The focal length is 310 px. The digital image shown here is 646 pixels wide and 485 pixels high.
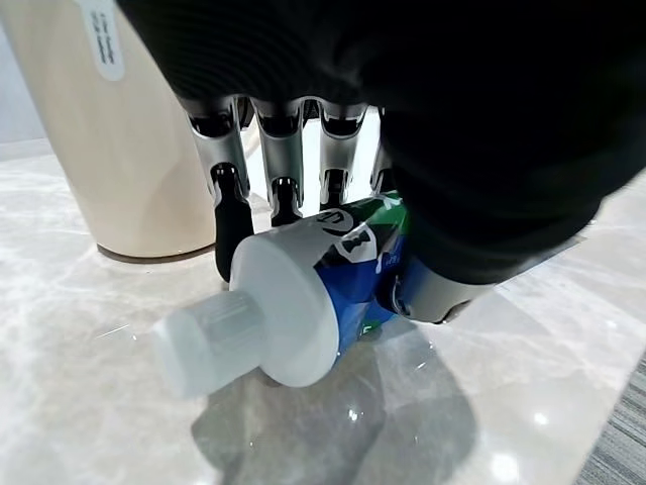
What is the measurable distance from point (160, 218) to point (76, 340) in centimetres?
7.5

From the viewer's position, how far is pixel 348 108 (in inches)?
4.56

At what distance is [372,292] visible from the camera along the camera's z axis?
0.358 feet

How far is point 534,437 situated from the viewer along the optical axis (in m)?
0.134

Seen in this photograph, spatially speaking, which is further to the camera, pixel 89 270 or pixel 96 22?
pixel 89 270

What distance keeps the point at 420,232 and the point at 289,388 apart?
95 millimetres

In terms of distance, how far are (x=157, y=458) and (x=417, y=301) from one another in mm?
109

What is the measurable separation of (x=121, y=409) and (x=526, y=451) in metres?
0.165

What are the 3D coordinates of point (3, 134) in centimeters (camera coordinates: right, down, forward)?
(-35.3, -13.5, 33.8)

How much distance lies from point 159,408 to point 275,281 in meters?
0.080

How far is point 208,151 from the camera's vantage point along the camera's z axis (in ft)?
0.423

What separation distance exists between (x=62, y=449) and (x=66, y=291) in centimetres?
9.6

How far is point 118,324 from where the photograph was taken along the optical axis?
16.1cm

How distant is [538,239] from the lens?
6.9cm

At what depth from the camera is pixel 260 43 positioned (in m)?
0.064

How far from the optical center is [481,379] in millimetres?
152

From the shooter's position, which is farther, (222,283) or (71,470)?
(222,283)

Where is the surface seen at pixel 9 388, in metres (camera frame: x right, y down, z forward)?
(-0.133, 0.054, 0.130)

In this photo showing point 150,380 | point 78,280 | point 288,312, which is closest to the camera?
point 288,312

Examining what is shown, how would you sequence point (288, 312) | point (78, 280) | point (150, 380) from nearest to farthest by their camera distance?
point (288, 312) → point (150, 380) → point (78, 280)

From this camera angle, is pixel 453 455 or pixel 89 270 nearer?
pixel 453 455

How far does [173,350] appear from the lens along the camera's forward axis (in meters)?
0.109

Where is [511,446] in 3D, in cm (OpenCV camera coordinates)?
(7.5, 7.7, 13.0)
